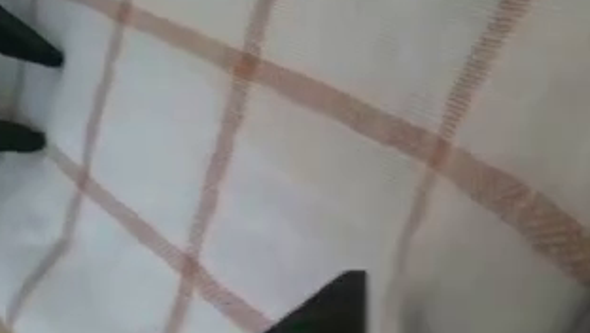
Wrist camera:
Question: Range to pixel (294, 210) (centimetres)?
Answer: Pixel (294, 210) is at a depth of 13.1 cm.

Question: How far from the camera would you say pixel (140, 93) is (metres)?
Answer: Measured from the camera, pixel (140, 93) is 0.180 m away.

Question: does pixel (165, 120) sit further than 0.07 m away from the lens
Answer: yes

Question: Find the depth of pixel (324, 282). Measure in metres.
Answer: The z-distance from the camera to pixel (324, 282) is 0.124 m.

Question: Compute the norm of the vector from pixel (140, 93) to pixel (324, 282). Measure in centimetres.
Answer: The actual distance between pixel (140, 93) and pixel (324, 282) is close to 8.5 cm.

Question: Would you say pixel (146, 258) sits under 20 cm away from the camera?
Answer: yes

